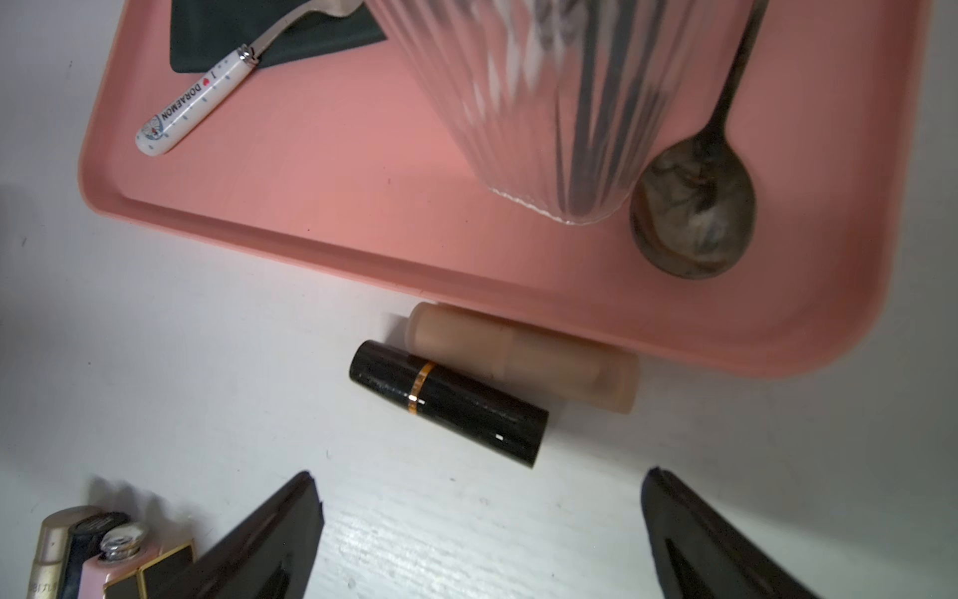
Give the true size of the beige tube seen at (x=544, y=360) along its longest axis. Give it in cm. Digits only.
Answer: 8.6
